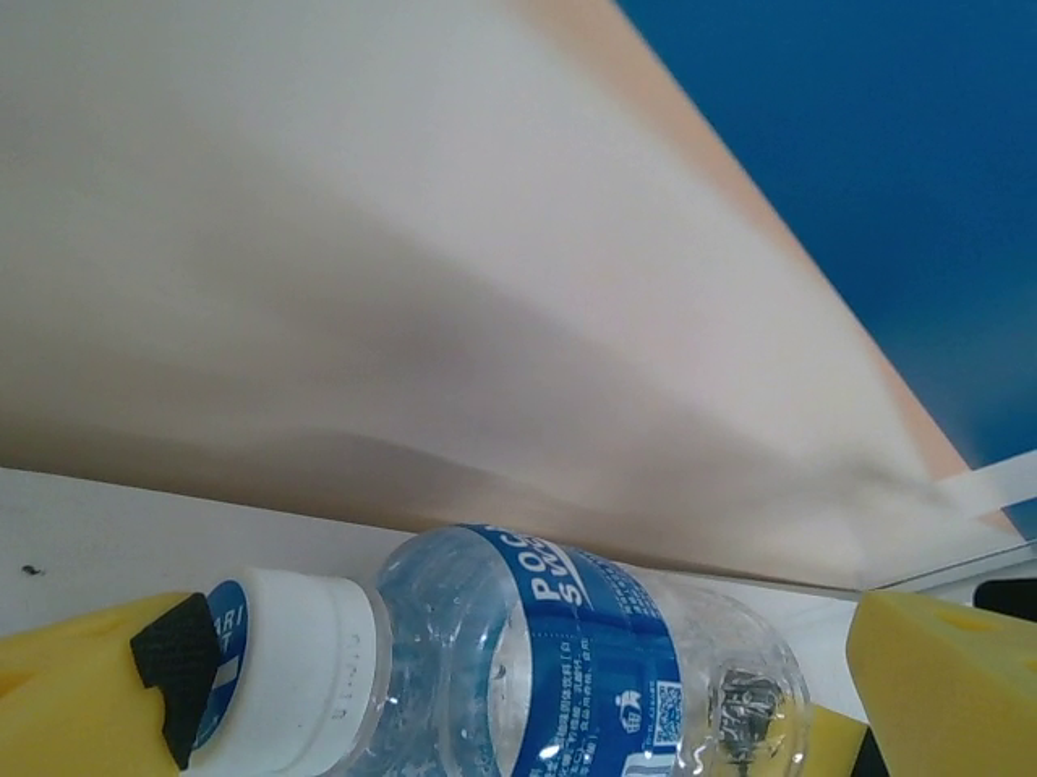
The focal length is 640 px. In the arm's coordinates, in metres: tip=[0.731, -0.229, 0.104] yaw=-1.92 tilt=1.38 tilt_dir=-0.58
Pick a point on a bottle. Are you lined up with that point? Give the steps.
Bottle: at (503, 651)
Going straight down, the gripper lands at: (394, 681)
Offset right in the picture ≈ 0.016 m
Offset up in the picture ≈ 0.008 m
Picture right, in the arm's axes = (cos(yaw), sin(yaw)) = (cos(-1.92), sin(-1.92)) = (-0.342, -0.940)
Picture up, in the arm's axes = (-sin(yaw), cos(yaw)) = (0.940, -0.342)
Move = offset right × picture right + offset up × picture up = 0.016 × (-0.342, -0.940) + 0.008 × (0.940, -0.342) = (0.002, -0.018) m
New position = tip + move = (0.731, -0.229) + (0.002, -0.018) = (0.733, -0.247) m
Length of the move = √(0.002² + (-0.018)²) = 0.018 m
Lined up (within 0.02 m)? 0.018 < 0.02, so yes
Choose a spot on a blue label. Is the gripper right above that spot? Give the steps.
Blue label: at (224, 619)
Going straight down, the gripper lands at: (394, 681)
Offset right in the picture ≈ -0.028 m
Offset up in the picture ≈ 0.004 m
Picture right, in the arm's axes = (cos(yaw), sin(yaw)) = (cos(-1.92), sin(-1.92)) = (-0.342, -0.940)
Picture up, in the arm's axes = (-sin(yaw), cos(yaw)) = (0.940, -0.342)
Move = offset right × picture right + offset up × picture up = -0.028 × (-0.342, -0.940) + 0.004 × (0.940, -0.342) = (0.013, 0.025) m
New position = tip + move = (0.731, -0.229) + (0.013, 0.025) = (0.744, -0.204) m
Length of the move = √(0.013² + 0.025²) = 0.028 m
Lined up (within 0.02 m)? 0.028 ≥ 0.02, so no
